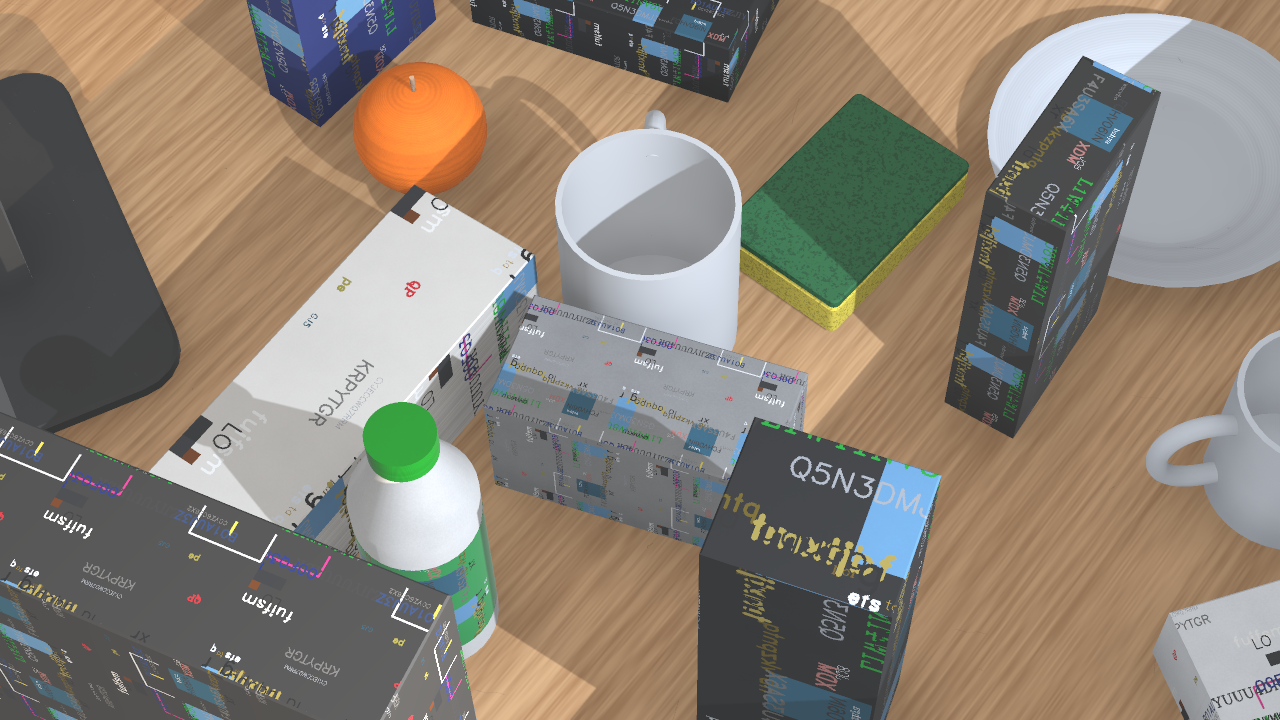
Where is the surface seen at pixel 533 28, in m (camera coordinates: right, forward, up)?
(-0.058, 1.195, 0.180)

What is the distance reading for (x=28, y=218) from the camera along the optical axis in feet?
3.729

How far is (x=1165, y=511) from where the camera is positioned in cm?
104.8

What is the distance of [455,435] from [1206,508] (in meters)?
0.361

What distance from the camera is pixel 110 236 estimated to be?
1.130 metres

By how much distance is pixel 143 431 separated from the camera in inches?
42.52

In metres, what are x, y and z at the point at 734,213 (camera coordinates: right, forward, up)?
(0.043, 1.015, 0.067)

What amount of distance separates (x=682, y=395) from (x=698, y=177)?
11.8 cm

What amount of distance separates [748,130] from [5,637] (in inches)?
21.36

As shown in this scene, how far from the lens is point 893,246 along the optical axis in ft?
3.604

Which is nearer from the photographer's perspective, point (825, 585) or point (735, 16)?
point (825, 585)

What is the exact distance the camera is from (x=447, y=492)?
2.977ft

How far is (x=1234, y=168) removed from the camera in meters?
1.148

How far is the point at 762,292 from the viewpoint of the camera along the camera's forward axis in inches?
43.98

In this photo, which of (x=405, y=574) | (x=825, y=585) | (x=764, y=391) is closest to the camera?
(x=825, y=585)

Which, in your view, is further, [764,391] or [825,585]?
[764,391]

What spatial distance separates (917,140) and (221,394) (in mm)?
378
